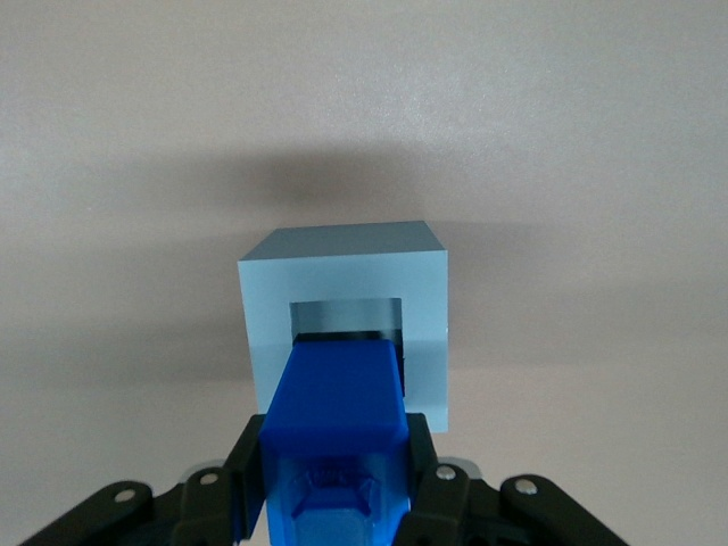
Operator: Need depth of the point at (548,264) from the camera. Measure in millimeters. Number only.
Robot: 259
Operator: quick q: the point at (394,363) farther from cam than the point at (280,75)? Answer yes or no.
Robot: No.
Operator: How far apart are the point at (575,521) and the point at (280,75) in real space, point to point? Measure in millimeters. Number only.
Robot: 232
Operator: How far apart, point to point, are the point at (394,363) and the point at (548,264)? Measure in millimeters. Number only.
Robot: 143
